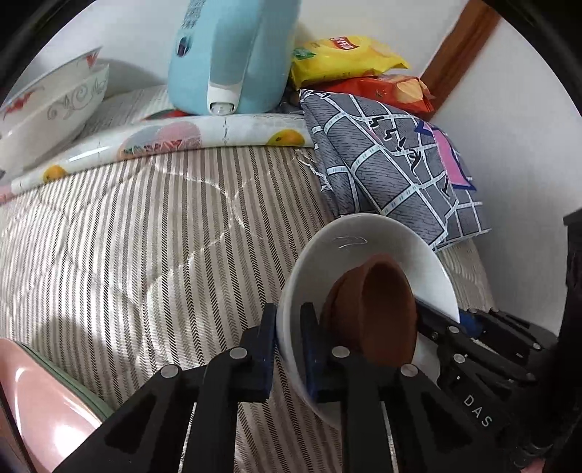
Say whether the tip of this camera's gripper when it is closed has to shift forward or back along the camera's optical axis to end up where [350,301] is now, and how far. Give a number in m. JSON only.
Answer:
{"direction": "back", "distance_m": 0.030}

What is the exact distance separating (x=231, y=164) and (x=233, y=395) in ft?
0.600

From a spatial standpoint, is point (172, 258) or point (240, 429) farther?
point (172, 258)

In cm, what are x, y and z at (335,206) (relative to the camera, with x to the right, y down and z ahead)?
(4.2, -4.1, 19.2)

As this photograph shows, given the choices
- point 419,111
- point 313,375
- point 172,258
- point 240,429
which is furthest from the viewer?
point 419,111

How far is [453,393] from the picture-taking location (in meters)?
0.065

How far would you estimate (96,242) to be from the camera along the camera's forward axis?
0.125 metres

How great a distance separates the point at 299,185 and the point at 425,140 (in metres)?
0.177

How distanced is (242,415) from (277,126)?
23.5cm

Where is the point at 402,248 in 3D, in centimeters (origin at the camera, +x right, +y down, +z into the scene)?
(7.7, -0.3, 13.6)

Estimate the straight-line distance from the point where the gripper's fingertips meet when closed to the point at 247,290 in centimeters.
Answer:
3.2

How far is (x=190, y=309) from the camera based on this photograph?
0.427ft

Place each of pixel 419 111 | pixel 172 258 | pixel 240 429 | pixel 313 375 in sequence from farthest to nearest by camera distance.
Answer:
1. pixel 419 111
2. pixel 172 258
3. pixel 240 429
4. pixel 313 375

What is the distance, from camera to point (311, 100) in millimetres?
170

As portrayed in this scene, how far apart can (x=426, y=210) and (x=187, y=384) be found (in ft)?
0.579

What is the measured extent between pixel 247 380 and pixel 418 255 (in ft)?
0.422

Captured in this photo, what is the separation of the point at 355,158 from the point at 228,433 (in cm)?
18.2

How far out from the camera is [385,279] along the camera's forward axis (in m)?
0.119

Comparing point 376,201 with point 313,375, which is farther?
point 376,201

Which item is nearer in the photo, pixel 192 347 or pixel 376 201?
pixel 192 347

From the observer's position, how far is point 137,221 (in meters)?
0.143

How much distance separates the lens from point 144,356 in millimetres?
109

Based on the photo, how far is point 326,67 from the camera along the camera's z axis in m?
0.210

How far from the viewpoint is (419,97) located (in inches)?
7.49

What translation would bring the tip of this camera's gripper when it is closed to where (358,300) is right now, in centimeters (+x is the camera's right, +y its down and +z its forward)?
(3.3, -1.3, -3.3)

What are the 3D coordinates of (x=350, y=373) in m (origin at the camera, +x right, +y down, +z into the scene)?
(0.020, 0.039, 0.064)

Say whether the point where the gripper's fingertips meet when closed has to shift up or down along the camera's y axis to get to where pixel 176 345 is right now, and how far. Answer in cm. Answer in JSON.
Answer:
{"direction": "down", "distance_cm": 2.2}
